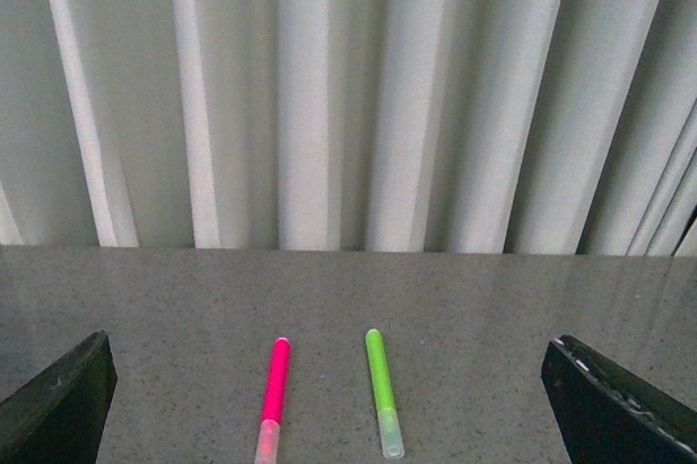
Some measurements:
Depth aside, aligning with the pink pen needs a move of 1.1 cm left and 25.8 cm down.
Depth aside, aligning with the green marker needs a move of 7.9 cm right and 25.8 cm down.
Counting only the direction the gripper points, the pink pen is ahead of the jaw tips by 22.5 cm.
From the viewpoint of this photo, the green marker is 43.1 cm away.
